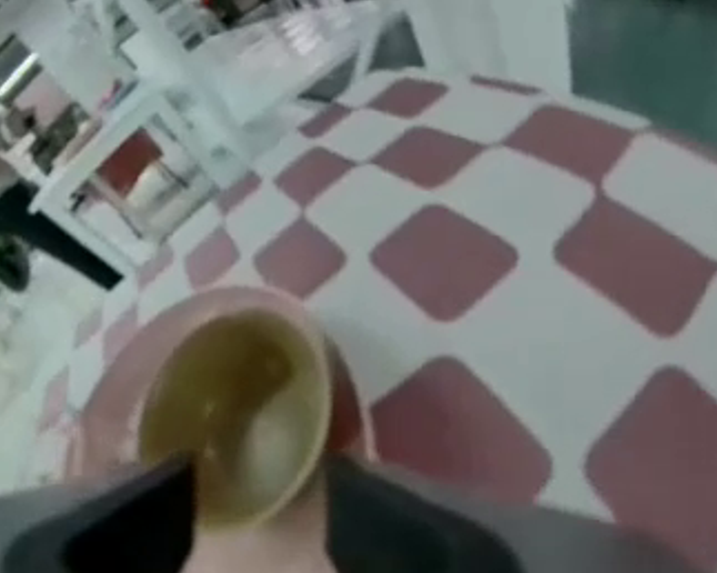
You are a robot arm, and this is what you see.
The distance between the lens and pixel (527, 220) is 8 inches.
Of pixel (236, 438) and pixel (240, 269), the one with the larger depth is pixel (240, 269).
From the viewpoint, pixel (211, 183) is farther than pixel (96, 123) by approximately 44 inches.
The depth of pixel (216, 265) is 12 inches.
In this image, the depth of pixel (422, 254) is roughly 9 inches.
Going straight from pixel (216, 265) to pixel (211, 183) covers 74 inches.
